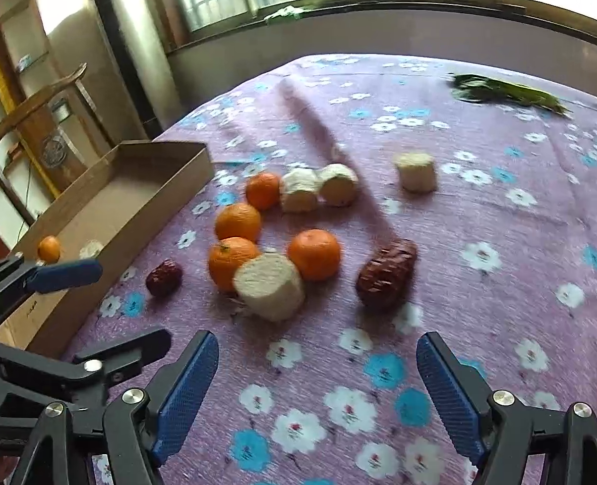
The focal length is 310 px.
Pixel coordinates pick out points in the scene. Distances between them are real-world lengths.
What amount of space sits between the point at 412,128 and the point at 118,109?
2059mm

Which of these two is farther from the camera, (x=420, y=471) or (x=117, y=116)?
(x=117, y=116)

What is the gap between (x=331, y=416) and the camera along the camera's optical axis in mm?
131

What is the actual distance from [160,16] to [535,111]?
2204mm

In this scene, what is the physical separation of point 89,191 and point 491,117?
21.84 inches

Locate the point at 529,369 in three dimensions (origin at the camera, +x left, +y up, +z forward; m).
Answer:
(-0.120, -0.066, 0.115)

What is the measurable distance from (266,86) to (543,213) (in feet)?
1.72

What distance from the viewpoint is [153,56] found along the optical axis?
4.947ft

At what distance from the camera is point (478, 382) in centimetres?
7.2

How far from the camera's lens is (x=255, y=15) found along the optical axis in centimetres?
134.2

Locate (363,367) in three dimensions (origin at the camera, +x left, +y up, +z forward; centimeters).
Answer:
(-3.3, -6.4, 14.5)

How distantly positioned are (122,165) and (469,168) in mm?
460

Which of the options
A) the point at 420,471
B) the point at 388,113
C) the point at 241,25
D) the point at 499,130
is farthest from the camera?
the point at 241,25

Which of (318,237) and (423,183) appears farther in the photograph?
(423,183)

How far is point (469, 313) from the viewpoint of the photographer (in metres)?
0.15

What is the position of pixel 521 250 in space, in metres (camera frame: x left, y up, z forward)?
(-0.150, -0.005, 0.166)

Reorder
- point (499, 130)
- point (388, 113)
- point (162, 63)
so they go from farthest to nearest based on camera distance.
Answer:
1. point (162, 63)
2. point (388, 113)
3. point (499, 130)

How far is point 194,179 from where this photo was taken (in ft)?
1.00

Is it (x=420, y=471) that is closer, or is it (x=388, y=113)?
(x=420, y=471)

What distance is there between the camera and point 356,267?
0.19 metres

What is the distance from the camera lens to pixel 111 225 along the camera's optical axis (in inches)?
11.91

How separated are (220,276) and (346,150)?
0.511 ft

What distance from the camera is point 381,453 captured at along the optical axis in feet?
0.37
